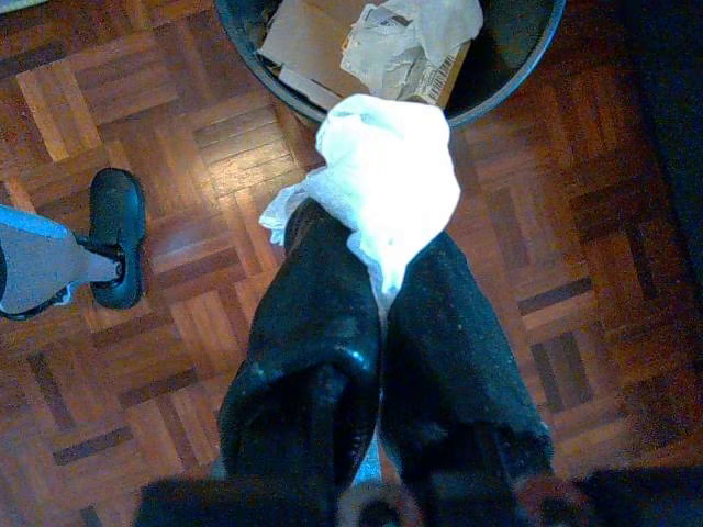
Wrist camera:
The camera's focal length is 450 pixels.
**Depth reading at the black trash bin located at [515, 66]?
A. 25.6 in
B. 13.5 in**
B.

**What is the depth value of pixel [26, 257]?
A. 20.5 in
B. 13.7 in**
B.

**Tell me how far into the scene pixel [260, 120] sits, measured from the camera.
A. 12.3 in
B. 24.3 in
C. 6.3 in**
B.

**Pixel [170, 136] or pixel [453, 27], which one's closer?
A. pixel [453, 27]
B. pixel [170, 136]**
A.

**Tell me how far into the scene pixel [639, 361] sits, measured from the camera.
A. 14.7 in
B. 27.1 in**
B.

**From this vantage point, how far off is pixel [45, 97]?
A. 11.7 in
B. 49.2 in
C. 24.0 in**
C.

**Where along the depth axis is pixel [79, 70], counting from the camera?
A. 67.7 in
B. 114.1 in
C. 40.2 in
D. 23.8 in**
D.

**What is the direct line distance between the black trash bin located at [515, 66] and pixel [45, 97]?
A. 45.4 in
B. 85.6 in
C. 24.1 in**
C.

